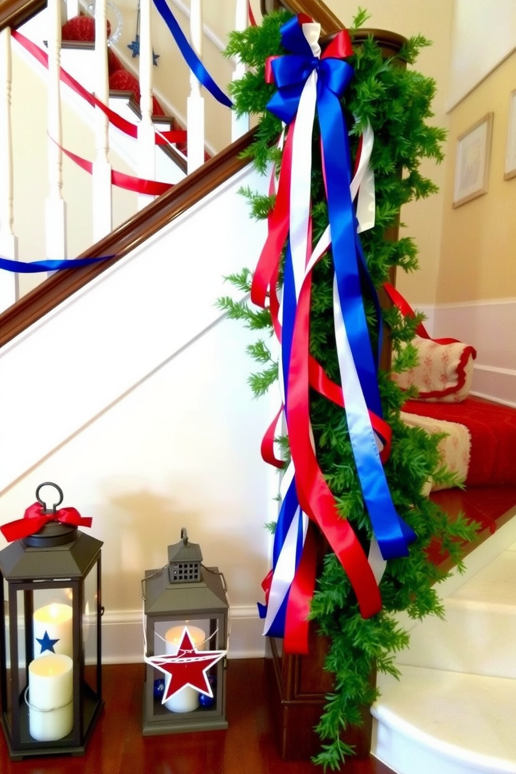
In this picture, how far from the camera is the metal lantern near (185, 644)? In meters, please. Approx. 1.145 meters.
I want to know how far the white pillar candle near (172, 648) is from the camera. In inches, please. Approx. 45.7 inches.
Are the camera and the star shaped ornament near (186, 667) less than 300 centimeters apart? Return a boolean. True
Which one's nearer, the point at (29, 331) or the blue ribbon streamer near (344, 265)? The blue ribbon streamer near (344, 265).
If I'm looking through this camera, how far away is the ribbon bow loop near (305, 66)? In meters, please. Approx. 0.995 meters.
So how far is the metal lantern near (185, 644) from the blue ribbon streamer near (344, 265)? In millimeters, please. Approx. 647 millimeters.
